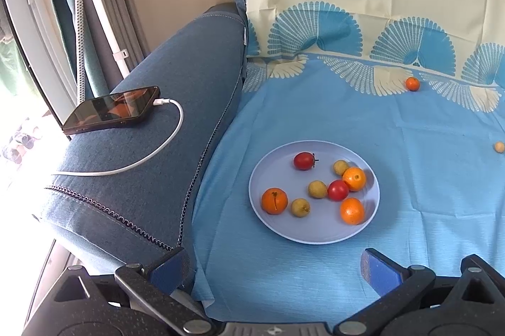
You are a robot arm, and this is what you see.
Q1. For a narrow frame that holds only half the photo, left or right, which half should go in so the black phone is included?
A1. left

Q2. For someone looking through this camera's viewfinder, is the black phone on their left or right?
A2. left

